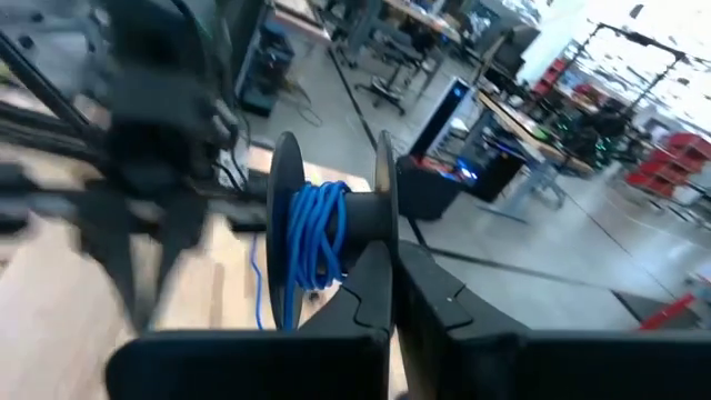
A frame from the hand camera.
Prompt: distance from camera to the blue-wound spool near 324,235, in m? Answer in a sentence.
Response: From where the picture was taken, the blue-wound spool near 324,235 is about 0.113 meters away.

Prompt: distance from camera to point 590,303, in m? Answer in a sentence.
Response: From where the picture was taken, point 590,303 is about 2.772 meters away.

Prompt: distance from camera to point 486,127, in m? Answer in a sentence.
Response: From where the picture was taken, point 486,127 is about 3.541 meters away.

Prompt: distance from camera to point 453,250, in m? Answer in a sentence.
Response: From where the picture was taken, point 453,250 is about 2.485 meters away.

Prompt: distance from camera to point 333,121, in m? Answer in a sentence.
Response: From where the picture was taken, point 333,121 is about 3.287 meters away.

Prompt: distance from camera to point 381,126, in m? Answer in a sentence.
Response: From where the picture was taken, point 381,126 is about 3.738 meters away.

